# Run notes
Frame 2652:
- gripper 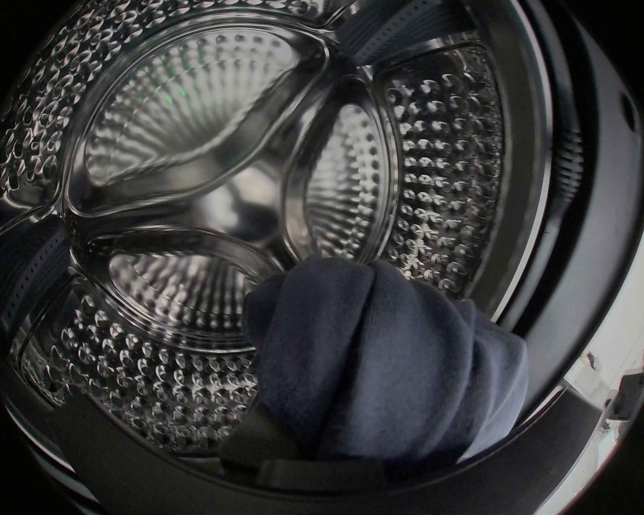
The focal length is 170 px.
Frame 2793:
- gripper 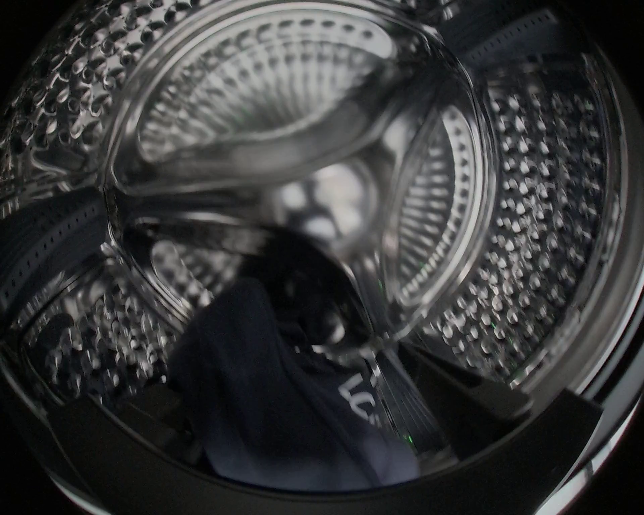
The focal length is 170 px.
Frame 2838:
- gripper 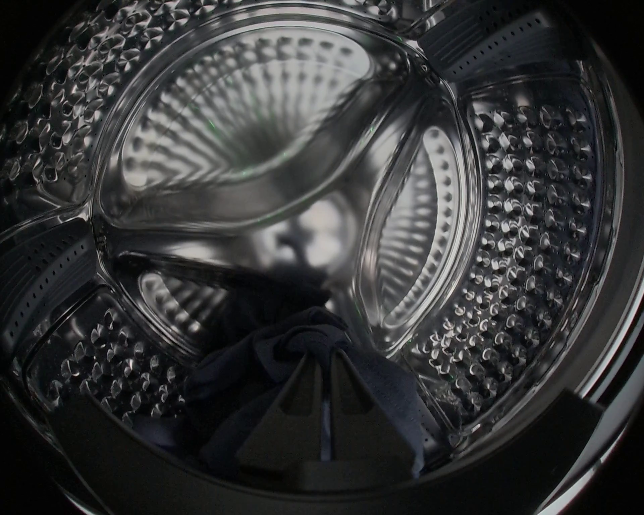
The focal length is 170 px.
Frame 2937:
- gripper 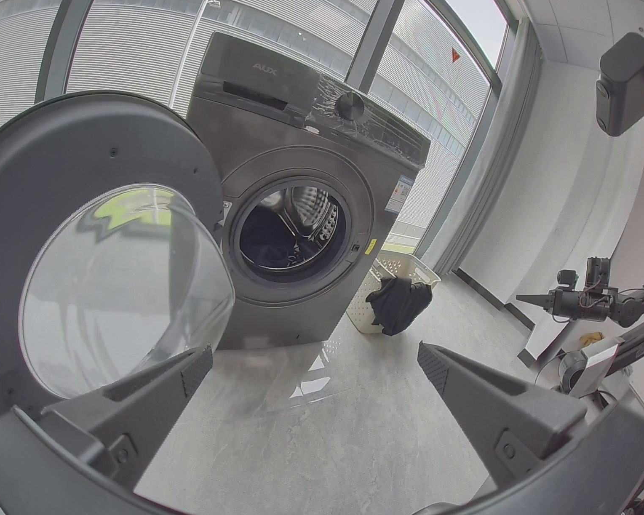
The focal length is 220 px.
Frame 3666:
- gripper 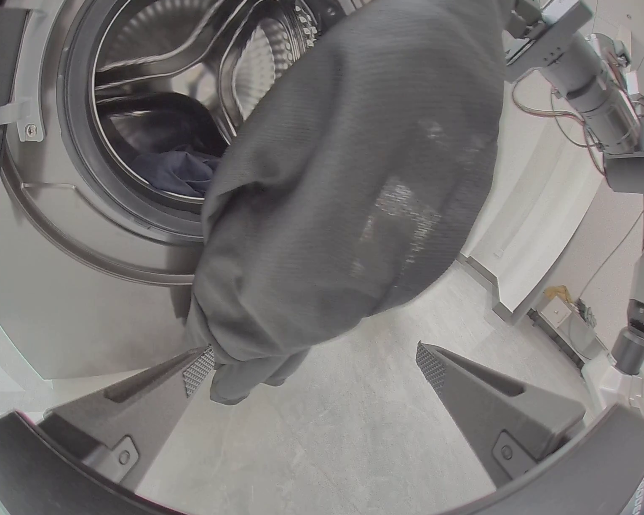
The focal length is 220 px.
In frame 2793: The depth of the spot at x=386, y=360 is 21.5 cm.
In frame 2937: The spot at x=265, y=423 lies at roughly 54.0 cm from the camera.
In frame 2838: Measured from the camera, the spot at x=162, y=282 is 15.1 cm away.
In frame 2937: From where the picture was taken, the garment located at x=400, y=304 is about 86.7 cm away.
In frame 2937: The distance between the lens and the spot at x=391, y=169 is 52.3 cm.
